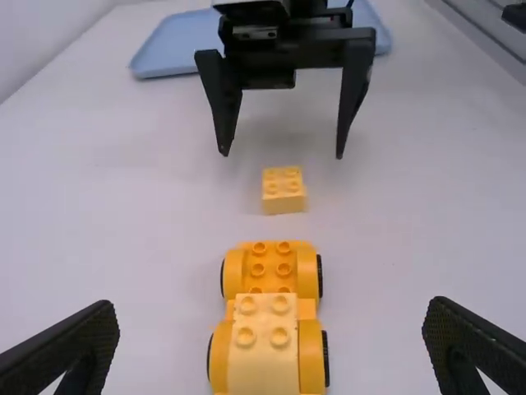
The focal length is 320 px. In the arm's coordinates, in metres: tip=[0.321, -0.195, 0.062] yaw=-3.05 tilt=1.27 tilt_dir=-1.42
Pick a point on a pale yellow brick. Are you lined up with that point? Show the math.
Pale yellow brick: at (263, 346)
Going straight down, the gripper lands at: (297, 386)
Gap right in the picture ~ -0.015 m
Gap up in the picture ~ 0.016 m
Picture right, in the arm's axes = (cos(yaw), sin(yaw)) = (cos(-3.05), sin(-3.05)) = (-0.996, -0.091)
Picture up, in the arm's axes = (-sin(yaw), cos(yaw)) = (0.091, -0.996)
Move = gap right * picture right + gap up * picture up = -0.015 * (-0.996, -0.091) + 0.016 * (0.091, -0.996) = (0.016, -0.015) m
Goal = tip + move = (0.321, -0.195) + (0.016, -0.015) = (0.337, -0.210) m
Distance to move = sqrt(0.016**2 + (-0.015)**2) = 0.022 m
Lined up (within 0.02 m)? 0.022 >= 0.02, so no
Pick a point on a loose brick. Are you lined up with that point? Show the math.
Loose brick: at (283, 191)
Going straight down, the gripper lands at: (297, 386)
Gap right in the picture ~ -0.004 m
Gap up in the picture ~ 0.139 m
Picture right, in the arm's axes = (cos(yaw), sin(yaw)) = (cos(-3.05), sin(-3.05)) = (-0.996, -0.091)
Picture up, in the arm's axes = (-sin(yaw), cos(yaw)) = (0.091, -0.996)
Move = gap right * picture right + gap up * picture up = -0.004 * (-0.996, -0.091) + 0.139 * (0.091, -0.996) = (0.017, -0.138) m
Goal = tip + move = (0.321, -0.195) + (0.017, -0.138) = (0.338, -0.333) m
Distance to move = sqrt(0.017**2 + (-0.138)**2) = 0.139 m
Lined up (within 0.02 m)? 0.139 >= 0.02, so no
